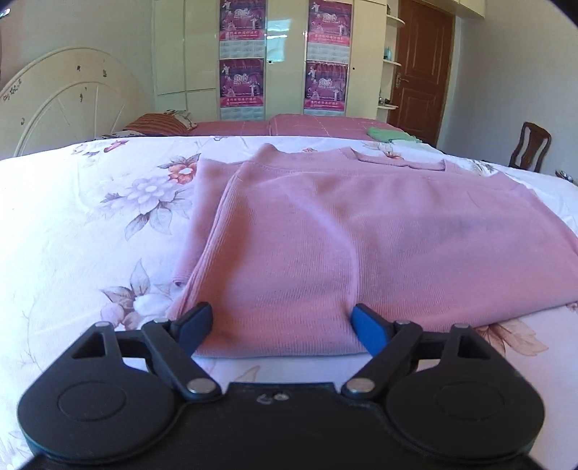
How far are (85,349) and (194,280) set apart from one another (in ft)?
0.28

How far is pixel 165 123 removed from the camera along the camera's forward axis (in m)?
1.34

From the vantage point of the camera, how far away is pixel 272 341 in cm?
13.3

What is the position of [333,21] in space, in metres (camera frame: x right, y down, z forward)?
(0.422, -1.879, 1.666)

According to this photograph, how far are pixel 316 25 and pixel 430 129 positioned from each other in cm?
192.9

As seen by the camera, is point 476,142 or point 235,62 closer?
point 235,62

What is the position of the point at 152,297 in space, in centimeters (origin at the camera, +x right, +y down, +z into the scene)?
(-8.2, 3.4, 15.2)

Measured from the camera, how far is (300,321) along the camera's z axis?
0.14 meters

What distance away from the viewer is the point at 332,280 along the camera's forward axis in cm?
16.0

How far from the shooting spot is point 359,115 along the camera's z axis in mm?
2241

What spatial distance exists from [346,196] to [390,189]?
5.4 cm

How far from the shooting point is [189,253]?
17.4 cm

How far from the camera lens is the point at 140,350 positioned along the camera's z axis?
0.08 meters

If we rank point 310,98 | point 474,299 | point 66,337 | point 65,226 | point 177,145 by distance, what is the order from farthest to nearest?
point 310,98 > point 177,145 > point 65,226 > point 474,299 > point 66,337

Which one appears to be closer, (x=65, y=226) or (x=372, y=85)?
(x=65, y=226)

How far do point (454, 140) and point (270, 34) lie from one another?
242.7cm

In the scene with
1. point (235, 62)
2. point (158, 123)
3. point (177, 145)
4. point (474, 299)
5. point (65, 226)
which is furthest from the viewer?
point (235, 62)

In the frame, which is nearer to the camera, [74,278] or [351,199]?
[74,278]

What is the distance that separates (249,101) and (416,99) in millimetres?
1952

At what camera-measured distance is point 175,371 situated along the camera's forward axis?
0.06 metres

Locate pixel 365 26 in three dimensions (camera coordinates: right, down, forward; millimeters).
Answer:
(717, -1892, 1694)

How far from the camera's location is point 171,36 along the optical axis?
1.58 metres

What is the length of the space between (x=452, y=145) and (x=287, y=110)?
212.4 centimetres
